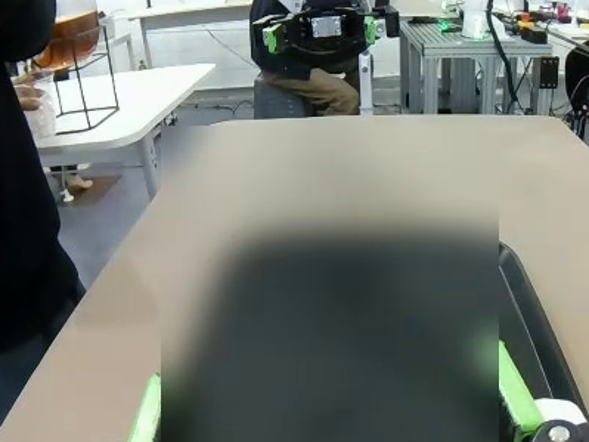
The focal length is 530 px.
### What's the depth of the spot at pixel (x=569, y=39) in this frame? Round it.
209 centimetres

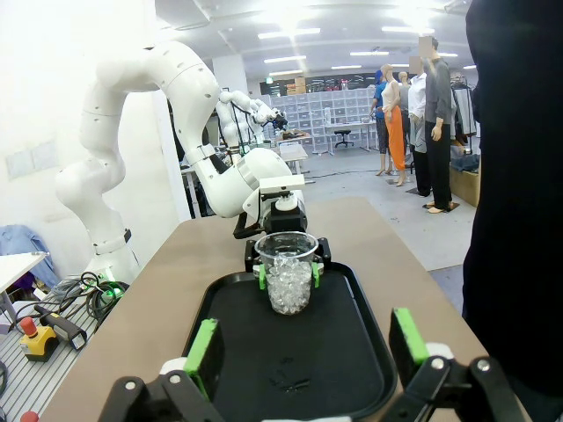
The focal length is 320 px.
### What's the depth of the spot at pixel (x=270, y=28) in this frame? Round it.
442 centimetres

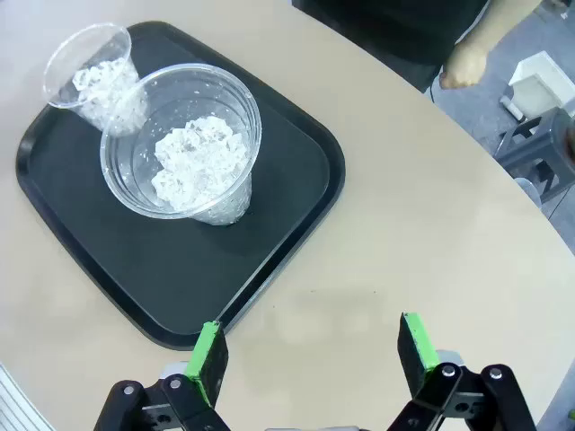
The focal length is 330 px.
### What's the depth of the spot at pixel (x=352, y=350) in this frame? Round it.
28 centimetres

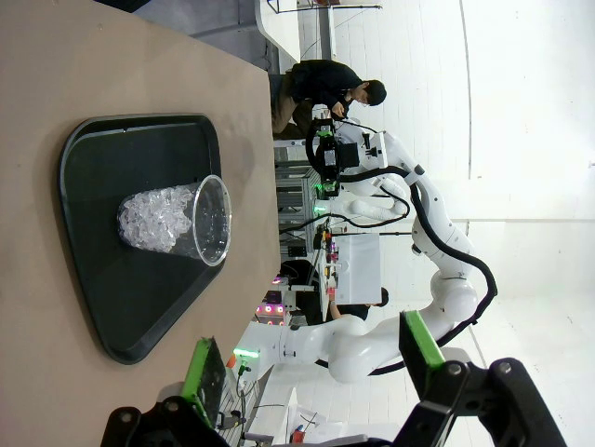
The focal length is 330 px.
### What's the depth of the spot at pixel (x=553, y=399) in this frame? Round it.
242 centimetres

